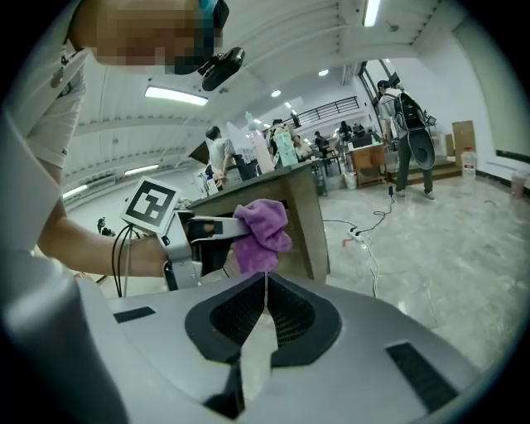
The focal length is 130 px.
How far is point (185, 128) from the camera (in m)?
2.778
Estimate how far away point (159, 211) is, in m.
0.123
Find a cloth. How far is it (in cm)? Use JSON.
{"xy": [262, 231], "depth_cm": 19.2}
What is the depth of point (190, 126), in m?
2.556
